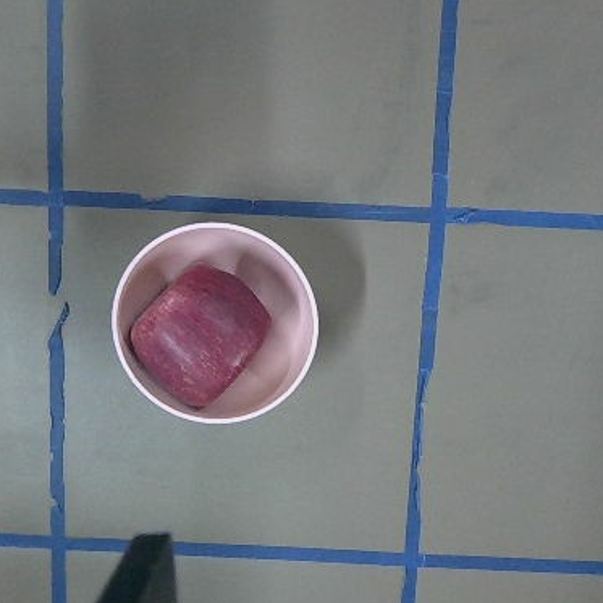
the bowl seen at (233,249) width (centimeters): 11.8
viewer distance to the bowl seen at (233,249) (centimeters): 47.8
